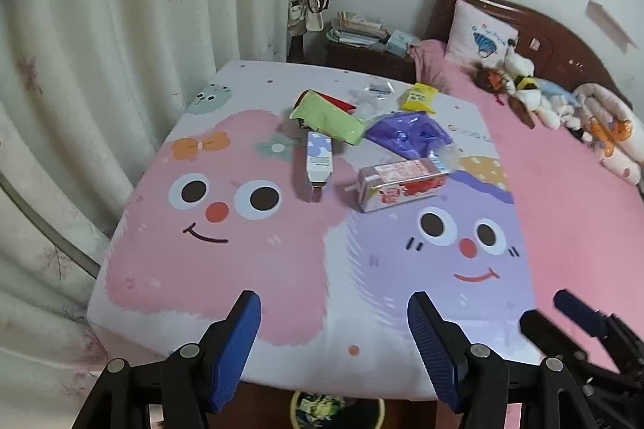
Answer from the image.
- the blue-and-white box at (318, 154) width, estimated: 4 cm
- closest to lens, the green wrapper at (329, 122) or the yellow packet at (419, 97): the green wrapper
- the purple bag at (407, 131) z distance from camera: 45 cm
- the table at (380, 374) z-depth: 30 cm
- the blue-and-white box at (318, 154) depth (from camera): 40 cm
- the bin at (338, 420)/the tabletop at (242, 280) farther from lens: the bin
